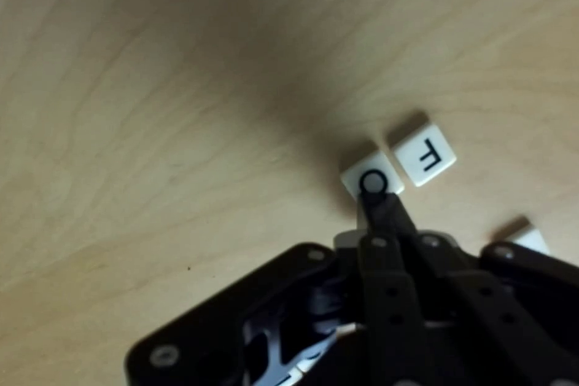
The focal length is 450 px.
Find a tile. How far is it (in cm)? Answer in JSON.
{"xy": [423, 151], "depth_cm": 16.6}
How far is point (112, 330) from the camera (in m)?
0.178
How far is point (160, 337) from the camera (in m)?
0.090
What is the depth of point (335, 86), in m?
0.159
